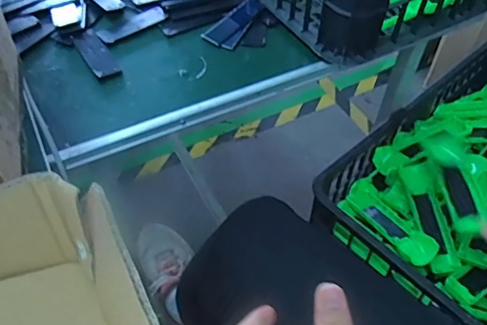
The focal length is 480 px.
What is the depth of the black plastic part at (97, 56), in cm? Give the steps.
Edges: (81, 32), (111, 77)
Real span: about 6.3 cm
Span in pixels = sqrt((111 - 81)^2 + (77 - 32)^2) = 54 px
Depth = focal length * real span / span in pixels = 480 * 6.3 / 54 = 56.0 cm
